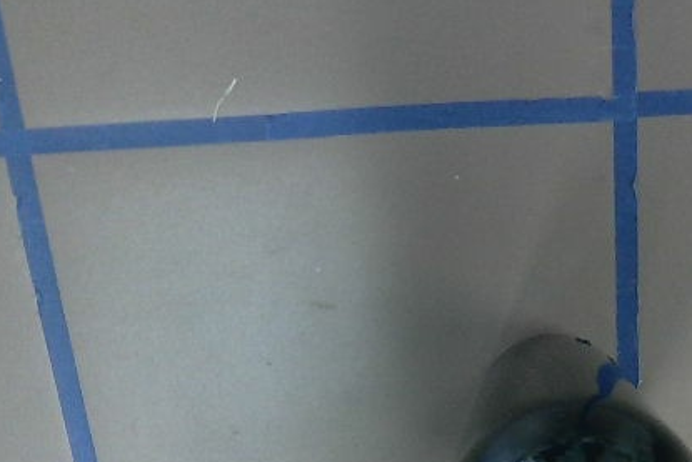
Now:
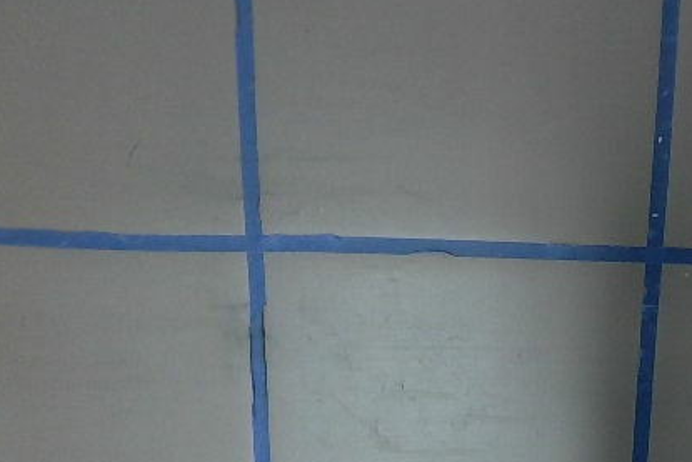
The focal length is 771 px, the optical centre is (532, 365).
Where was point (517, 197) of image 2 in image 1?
out of view
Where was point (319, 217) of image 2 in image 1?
out of view
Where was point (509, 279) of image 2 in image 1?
out of view
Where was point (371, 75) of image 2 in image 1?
out of view
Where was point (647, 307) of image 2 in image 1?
[28, 225]
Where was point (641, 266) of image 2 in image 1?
[0, 162]
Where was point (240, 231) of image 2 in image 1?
out of view
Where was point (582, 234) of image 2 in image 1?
out of view
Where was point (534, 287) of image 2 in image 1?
out of view
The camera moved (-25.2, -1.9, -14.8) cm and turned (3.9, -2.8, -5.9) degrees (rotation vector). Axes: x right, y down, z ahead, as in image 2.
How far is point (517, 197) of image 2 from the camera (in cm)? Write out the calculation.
Same point in image 1: out of view, so can't triangulate
Depth by eye ≈ 45.8 cm
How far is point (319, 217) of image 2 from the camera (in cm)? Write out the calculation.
Same point in image 1: out of view, so can't triangulate
Depth by eye ≈ 46.2 cm
